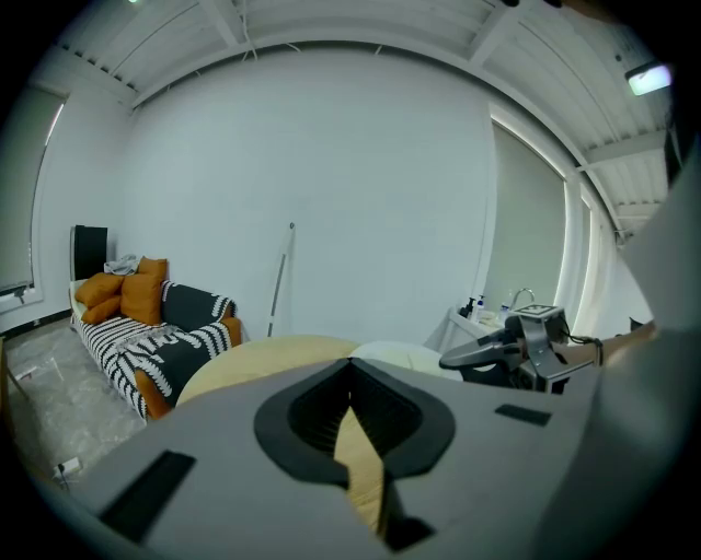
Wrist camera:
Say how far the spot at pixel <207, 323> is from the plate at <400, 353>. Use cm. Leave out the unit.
110.7
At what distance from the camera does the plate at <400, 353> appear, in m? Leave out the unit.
0.217
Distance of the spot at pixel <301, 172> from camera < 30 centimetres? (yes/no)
No
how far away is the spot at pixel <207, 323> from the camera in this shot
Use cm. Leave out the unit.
79.4
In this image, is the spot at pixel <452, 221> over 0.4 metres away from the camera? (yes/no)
Yes
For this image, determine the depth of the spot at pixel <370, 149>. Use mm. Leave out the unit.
783
